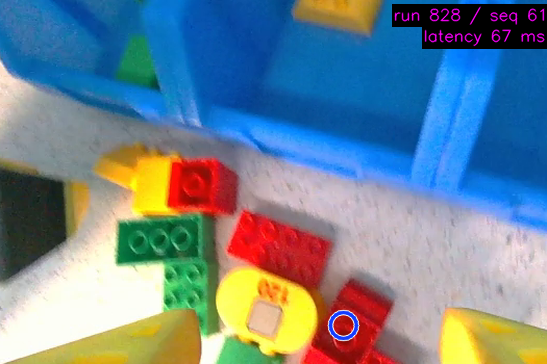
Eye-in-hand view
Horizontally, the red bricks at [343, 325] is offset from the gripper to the right.
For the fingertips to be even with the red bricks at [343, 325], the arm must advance 4.2 inches.
